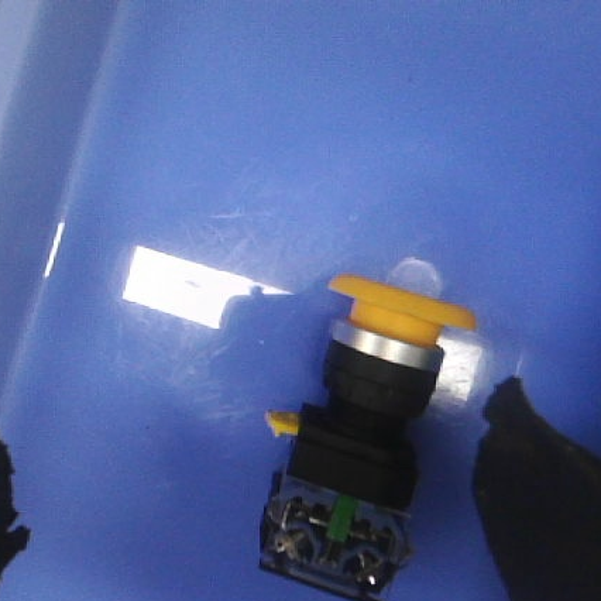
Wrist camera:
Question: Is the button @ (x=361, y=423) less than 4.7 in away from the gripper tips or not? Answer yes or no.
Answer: yes

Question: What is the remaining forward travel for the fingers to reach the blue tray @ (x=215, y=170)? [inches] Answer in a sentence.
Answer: The blue tray @ (x=215, y=170) is 4 in ahead.

